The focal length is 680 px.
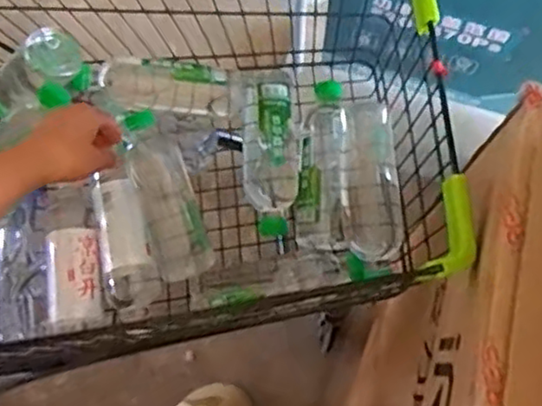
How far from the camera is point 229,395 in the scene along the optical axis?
3.789 feet

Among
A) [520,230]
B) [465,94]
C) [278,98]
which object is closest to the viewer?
[520,230]

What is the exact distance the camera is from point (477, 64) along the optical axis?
3.538ft

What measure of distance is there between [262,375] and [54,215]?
521mm

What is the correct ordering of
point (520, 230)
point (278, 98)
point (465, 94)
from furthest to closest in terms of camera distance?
point (465, 94) > point (278, 98) > point (520, 230)

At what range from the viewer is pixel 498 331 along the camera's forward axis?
0.475 meters

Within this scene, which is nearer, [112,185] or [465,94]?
[112,185]

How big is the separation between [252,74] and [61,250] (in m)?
0.314

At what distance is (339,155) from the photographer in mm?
817

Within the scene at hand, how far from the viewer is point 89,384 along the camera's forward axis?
120.7 centimetres

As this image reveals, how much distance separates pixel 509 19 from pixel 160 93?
54.6 cm

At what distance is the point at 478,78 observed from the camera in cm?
109.4

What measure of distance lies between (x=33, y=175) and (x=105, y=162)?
0.084 meters

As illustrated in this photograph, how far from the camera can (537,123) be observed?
0.504 meters

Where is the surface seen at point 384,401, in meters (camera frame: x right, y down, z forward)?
(0.140, 0.242, 0.841)

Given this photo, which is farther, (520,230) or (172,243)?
(172,243)

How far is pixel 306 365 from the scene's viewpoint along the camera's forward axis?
1192 millimetres

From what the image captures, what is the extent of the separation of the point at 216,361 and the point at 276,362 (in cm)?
10.7

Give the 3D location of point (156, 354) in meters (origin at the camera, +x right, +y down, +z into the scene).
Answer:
(-0.203, 0.267, 1.215)

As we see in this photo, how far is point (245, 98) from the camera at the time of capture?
85.5cm

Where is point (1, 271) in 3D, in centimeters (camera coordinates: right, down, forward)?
(-32.9, 8.3, 83.4)

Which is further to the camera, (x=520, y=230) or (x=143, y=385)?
(x=143, y=385)

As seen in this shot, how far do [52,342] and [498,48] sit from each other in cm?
75.0
